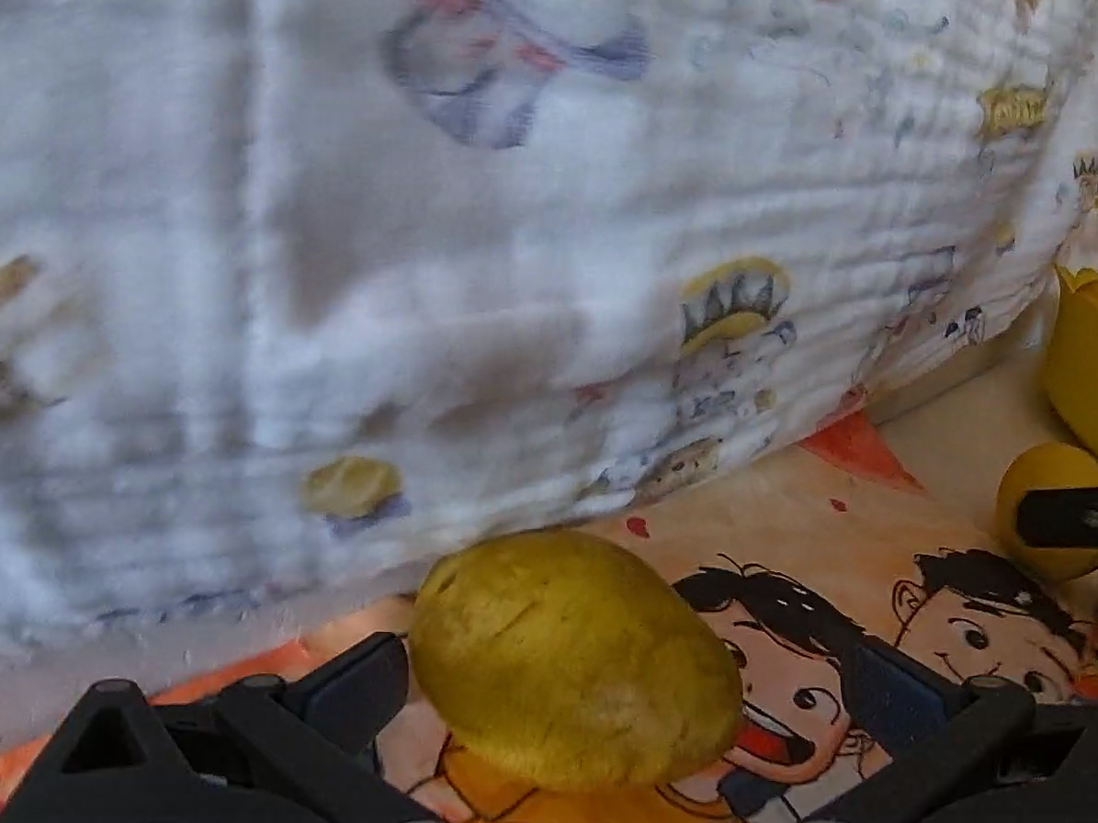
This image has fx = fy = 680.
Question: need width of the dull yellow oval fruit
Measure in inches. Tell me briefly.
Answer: About 2.5in.

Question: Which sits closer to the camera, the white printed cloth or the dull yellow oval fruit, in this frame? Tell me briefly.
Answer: The white printed cloth.

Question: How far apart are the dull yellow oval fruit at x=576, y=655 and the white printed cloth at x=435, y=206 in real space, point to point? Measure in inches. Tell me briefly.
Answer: Approximately 3.0in.

